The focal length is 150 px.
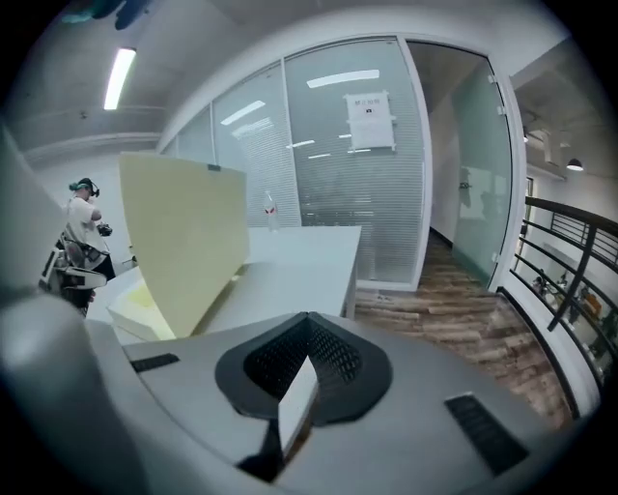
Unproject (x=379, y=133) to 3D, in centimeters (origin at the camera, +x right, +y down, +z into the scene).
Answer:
(51.3, -82.6, 87.6)

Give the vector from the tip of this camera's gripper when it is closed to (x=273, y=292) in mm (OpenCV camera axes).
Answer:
(-76, 53, 199)

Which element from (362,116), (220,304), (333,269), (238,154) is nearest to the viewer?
(220,304)

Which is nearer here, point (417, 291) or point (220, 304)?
point (220, 304)

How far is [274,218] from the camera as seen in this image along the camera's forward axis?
77.0 centimetres

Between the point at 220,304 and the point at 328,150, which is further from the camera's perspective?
the point at 328,150

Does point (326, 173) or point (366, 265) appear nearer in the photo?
point (326, 173)

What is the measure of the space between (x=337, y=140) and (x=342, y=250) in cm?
101.1

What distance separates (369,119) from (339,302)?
1.270 meters

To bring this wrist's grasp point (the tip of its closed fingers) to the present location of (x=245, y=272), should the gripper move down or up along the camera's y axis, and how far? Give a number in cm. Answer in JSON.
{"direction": "down", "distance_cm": 2.8}

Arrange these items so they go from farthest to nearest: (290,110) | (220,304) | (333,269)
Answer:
1. (290,110)
2. (333,269)
3. (220,304)

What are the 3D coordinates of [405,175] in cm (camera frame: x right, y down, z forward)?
(70.8, -52.0, 93.0)

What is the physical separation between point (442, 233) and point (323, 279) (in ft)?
8.689

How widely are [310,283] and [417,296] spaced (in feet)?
4.243

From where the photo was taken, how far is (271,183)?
134.9 cm

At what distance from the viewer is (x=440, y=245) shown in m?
1.890

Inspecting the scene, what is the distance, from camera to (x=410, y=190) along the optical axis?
0.955 meters

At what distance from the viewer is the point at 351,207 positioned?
3.868ft

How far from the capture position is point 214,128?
1343mm

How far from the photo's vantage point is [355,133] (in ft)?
3.086

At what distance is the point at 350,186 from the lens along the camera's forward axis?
1119mm

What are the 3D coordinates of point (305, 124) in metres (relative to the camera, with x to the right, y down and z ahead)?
(-0.049, -1.028, 1.040)

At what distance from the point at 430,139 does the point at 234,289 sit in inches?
55.98

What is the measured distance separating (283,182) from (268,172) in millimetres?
196

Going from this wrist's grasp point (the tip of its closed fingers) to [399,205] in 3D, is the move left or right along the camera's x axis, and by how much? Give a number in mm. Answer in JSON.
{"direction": "right", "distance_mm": 700}

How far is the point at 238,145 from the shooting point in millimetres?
1328

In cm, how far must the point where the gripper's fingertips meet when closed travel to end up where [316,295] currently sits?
18.7
